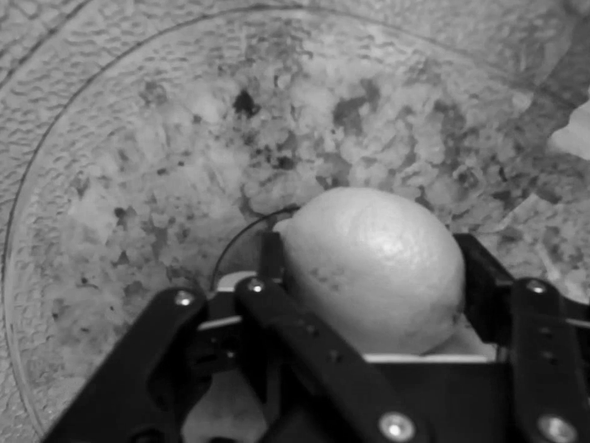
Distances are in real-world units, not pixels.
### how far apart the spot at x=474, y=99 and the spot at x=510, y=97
1.4 cm

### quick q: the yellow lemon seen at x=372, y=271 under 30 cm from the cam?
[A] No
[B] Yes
B

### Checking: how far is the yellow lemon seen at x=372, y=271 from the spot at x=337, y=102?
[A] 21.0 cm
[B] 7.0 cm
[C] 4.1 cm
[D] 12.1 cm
B

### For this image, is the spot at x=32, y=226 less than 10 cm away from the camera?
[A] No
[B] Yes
A

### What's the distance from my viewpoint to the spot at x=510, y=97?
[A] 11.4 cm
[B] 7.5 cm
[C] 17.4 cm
C

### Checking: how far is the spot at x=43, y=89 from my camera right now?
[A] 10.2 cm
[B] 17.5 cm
B

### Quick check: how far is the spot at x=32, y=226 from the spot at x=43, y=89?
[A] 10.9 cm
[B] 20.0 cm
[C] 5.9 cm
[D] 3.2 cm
C

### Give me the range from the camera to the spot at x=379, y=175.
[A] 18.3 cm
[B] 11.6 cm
A

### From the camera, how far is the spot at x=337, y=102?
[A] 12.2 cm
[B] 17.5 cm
B

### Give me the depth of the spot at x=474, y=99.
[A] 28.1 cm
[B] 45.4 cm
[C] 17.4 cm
C

